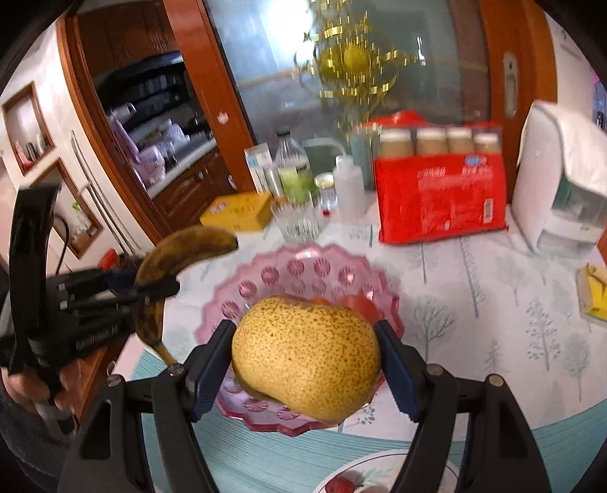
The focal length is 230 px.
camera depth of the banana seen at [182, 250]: 17 cm.
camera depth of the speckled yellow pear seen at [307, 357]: 8 cm.
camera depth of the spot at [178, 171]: 121 cm.
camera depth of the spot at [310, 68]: 39 cm.
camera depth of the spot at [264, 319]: 10 cm.
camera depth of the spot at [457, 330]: 27 cm.
